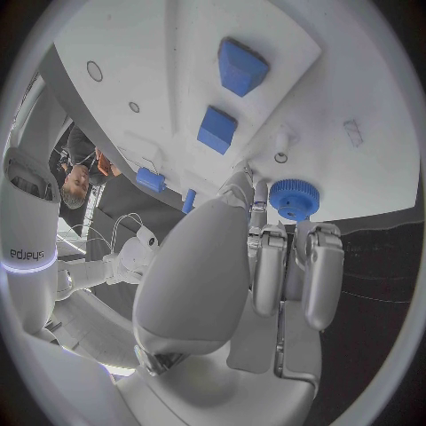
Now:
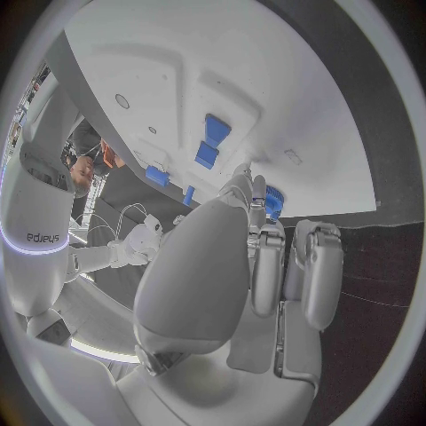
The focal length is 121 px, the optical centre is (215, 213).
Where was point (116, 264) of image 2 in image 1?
[111, 281]
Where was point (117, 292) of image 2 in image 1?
[117, 305]
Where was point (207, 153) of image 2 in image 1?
[218, 126]
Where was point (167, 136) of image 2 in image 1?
[154, 111]
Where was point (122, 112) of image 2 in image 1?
[96, 90]
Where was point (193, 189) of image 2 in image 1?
[194, 193]
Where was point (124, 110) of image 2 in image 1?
[98, 85]
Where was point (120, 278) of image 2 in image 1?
[120, 290]
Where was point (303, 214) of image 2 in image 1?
[337, 217]
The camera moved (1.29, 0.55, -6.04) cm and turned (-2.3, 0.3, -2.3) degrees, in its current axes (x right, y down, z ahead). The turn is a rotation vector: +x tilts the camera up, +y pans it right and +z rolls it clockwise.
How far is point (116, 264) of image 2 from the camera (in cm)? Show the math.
In image 1: (111, 281)
Lens distortion: too large to triangulate
Depth ≈ 44.9 cm
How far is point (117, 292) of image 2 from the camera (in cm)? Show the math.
In image 1: (117, 305)
Lens distortion: too large to triangulate
Depth ≈ 108.4 cm
